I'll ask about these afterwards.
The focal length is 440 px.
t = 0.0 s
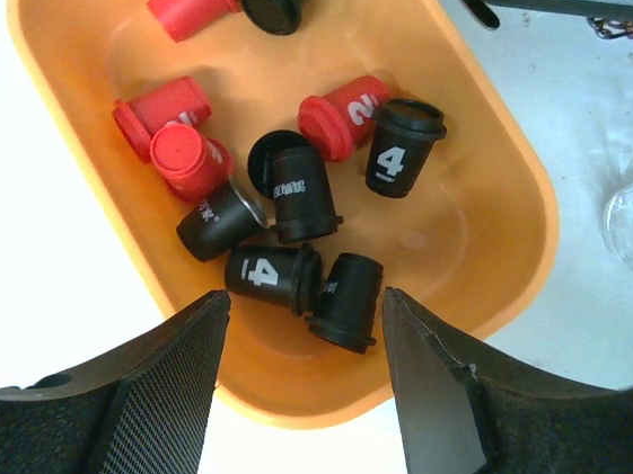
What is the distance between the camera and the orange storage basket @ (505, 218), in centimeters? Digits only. 20.6
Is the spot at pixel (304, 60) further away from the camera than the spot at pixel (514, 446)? Yes
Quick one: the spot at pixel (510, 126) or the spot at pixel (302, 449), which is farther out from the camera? spot at pixel (302, 449)
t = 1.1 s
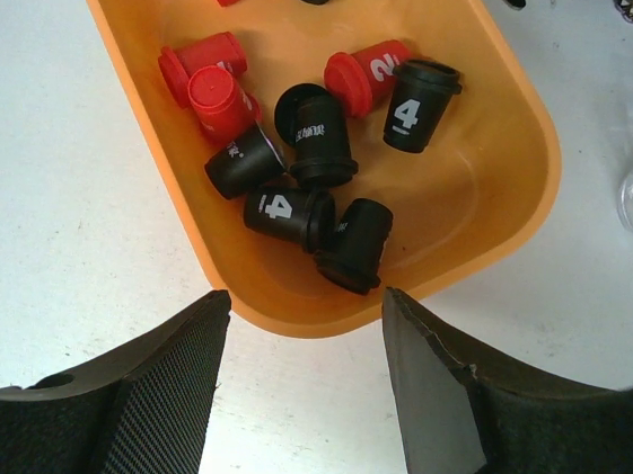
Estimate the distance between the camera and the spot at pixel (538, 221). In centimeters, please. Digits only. 18.7
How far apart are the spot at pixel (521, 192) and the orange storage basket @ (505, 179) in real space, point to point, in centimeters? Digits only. 1.9
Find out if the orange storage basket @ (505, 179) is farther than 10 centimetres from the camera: Yes
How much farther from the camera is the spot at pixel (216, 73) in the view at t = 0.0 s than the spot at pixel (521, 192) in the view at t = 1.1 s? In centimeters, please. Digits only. 4.0
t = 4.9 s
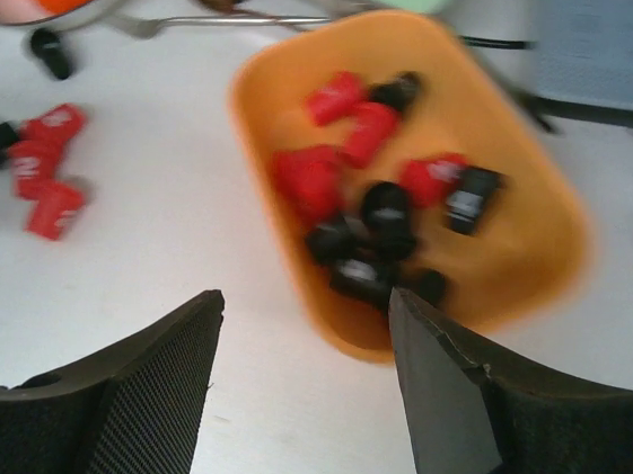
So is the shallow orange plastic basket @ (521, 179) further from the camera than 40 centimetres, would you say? No
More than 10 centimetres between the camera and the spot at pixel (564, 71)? Yes
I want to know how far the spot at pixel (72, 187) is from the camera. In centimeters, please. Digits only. 33.8
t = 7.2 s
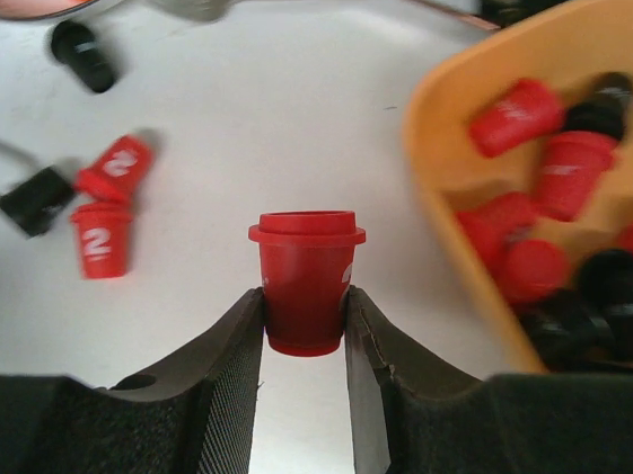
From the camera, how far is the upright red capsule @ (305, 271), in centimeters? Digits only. 12.6
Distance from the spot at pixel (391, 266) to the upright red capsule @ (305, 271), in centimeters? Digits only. 14.4
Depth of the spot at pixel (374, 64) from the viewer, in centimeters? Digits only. 30.1
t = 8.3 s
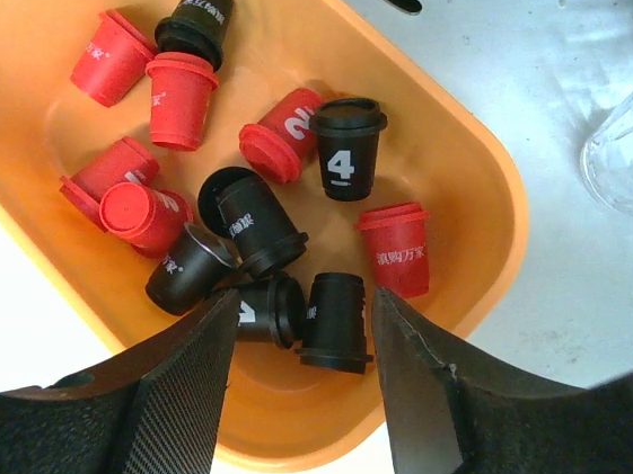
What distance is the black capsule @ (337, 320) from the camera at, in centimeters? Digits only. 19.7
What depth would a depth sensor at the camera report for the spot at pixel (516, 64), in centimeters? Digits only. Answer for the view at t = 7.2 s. 24.5
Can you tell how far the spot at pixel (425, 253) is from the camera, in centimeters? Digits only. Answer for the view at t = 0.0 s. 24.1
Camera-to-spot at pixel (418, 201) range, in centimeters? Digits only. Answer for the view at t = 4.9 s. 30.4
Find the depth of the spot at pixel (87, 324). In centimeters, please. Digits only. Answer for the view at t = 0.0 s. 23.1
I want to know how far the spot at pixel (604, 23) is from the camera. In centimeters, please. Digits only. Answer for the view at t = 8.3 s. 25.5
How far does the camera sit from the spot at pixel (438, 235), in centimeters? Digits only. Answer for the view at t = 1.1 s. 24.9
